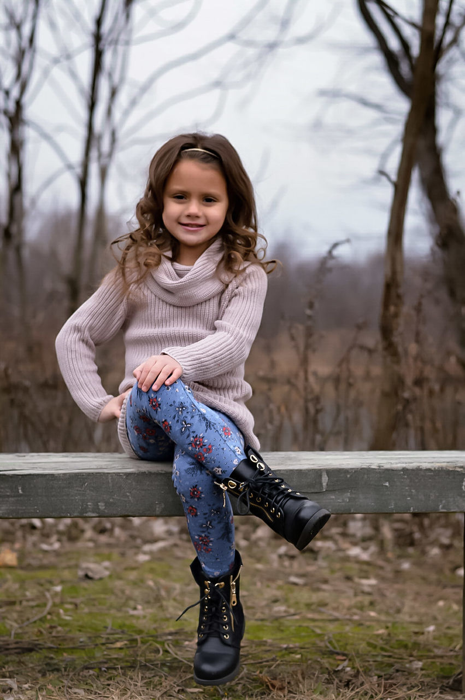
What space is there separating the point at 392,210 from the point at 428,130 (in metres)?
0.54

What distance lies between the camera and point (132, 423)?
79.2 inches

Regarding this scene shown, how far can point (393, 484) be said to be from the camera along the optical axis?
77.3 inches

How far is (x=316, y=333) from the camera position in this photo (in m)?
3.57

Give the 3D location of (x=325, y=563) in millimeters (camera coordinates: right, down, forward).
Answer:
(441, 1007, 3314)

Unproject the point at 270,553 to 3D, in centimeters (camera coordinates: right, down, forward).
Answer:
(18, 99, 341)

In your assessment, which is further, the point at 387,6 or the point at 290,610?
the point at 387,6

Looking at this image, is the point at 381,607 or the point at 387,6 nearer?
the point at 381,607

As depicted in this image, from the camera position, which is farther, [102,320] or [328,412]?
[328,412]

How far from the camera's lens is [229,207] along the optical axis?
2.24 meters

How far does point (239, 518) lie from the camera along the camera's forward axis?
12.4 ft

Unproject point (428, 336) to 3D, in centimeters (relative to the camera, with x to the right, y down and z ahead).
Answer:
(99, -7, 356)

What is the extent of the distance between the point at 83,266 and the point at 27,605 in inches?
71.3

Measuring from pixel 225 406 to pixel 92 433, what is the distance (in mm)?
1688

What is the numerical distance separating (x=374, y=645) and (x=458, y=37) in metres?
2.97

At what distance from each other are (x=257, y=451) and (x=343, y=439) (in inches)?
68.0

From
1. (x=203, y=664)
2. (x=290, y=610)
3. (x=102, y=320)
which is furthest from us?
(x=290, y=610)

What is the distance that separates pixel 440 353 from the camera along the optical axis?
141 inches

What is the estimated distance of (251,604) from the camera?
2.81 m

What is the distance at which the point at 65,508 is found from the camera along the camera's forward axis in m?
1.90

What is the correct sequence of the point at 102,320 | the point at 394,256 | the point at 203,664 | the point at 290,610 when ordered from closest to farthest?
the point at 203,664, the point at 102,320, the point at 290,610, the point at 394,256

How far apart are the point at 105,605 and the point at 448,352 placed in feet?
6.77

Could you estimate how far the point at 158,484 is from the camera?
194 centimetres
